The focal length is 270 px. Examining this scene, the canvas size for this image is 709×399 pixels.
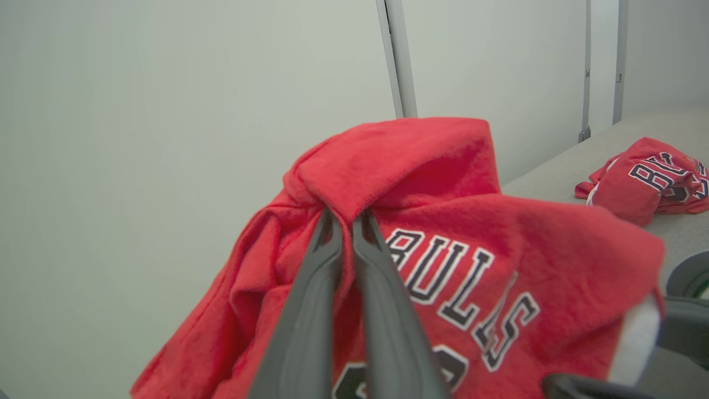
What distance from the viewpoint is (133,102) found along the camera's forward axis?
18.03 inches

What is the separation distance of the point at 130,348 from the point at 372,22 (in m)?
0.898

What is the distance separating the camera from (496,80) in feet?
2.995

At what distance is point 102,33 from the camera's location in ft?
1.369

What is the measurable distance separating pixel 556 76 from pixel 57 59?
1.507 m

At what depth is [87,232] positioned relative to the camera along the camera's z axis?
0.460 metres

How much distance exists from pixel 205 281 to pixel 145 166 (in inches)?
10.44

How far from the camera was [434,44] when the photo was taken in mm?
754

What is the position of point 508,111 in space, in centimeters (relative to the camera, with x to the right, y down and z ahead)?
(56.8, -29.3, 98.6)

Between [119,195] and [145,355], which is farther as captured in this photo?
[145,355]

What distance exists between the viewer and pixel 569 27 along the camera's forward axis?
1067 millimetres

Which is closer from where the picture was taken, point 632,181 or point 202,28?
point 632,181

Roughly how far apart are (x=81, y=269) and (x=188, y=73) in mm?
406

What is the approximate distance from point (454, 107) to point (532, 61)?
1.448ft

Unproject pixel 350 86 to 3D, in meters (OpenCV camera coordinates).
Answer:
(-0.009, -0.256, 0.657)

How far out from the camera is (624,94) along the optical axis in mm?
1082

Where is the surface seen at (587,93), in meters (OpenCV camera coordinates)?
(1.086, -0.455, 1.217)

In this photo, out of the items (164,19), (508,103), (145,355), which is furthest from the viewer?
(508,103)

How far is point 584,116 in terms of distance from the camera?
125.9cm

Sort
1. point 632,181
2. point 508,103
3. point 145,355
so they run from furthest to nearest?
point 508,103
point 145,355
point 632,181

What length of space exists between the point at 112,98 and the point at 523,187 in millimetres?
829

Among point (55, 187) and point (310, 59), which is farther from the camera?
point (310, 59)

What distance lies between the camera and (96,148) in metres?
0.444
